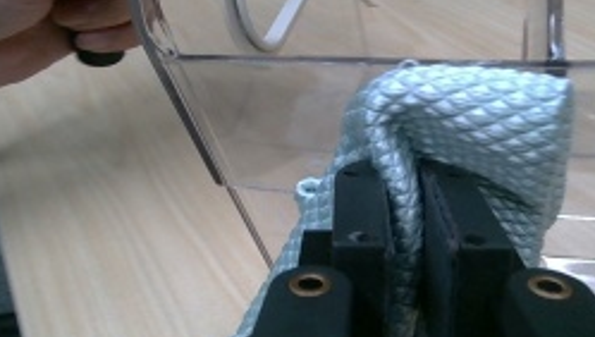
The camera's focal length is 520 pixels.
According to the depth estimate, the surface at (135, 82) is 36.1 centimeters from the camera.
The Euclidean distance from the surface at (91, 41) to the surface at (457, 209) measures 21.7 centimeters.
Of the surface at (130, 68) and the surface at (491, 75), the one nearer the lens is the surface at (491, 75).
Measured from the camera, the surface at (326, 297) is 6.6 centimeters away.
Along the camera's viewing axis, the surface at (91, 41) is 24.9 centimeters out.
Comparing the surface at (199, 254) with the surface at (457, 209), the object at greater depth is the surface at (199, 254).
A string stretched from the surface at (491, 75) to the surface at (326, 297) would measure 4.9 centimeters.
